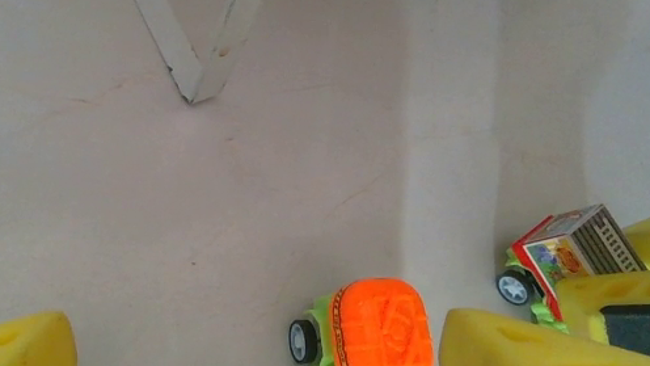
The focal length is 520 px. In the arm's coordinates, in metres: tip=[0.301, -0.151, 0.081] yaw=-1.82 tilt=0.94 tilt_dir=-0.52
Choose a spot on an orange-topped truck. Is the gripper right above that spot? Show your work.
Orange-topped truck: pixel (366, 362)
Going straight down, the gripper lands at: (180, 357)
Error right in the picture ~ 0.042 m
Error up in the picture ~ -0.003 m
Picture right, in the arm's axes = (cos(yaw), sin(yaw)) = (cos(-1.82), sin(-1.82)) = (-0.247, -0.969)
Picture up, in the arm's axes = (-sin(yaw), cos(yaw)) = (0.969, -0.247)
Move = error right * picture right + error up * picture up = 0.042 * (-0.247, -0.969) + (-0.003) * (0.969, -0.247) = (-0.013, -0.040) m
Goal = tip + move = (0.301, -0.151) + (-0.013, -0.040) = (0.288, -0.191) m
Length of the move = sqrt((-0.013)**2 + (-0.040)**2) = 0.042 m
Lined up (within 0.02 m)? 0.042 >= 0.02, so no
